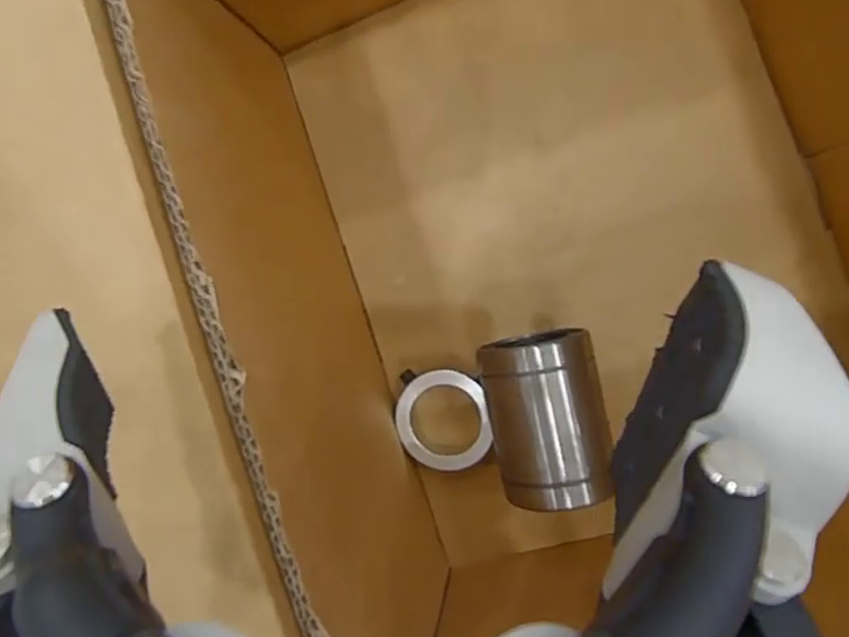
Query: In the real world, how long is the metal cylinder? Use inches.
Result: A ruler laid along the metal cylinder would read about 2.9 in.
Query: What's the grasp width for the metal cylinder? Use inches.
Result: For the metal cylinder, the width is 1.9 in.
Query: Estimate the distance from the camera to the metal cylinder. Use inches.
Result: The range from the camera to the metal cylinder is 9.6 in.
